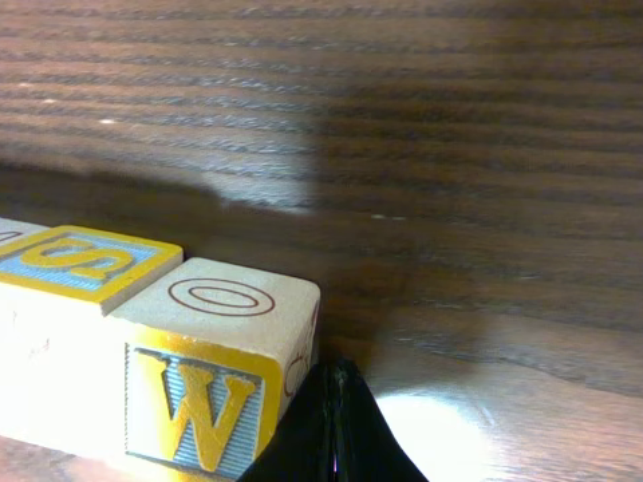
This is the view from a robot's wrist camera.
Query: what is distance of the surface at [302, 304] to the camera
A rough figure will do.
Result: 3 in
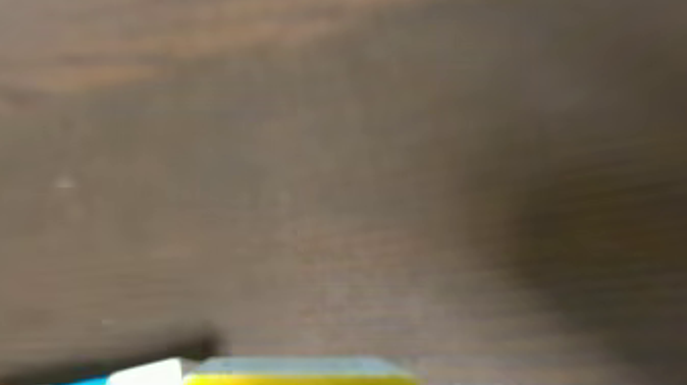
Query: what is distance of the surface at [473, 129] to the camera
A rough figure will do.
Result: 11 in
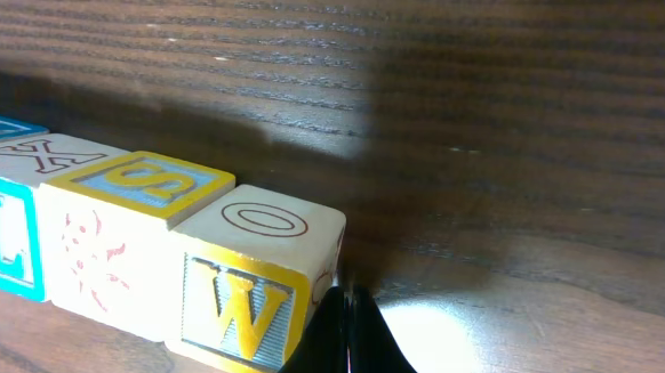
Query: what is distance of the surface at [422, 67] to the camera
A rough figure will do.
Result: 3 in
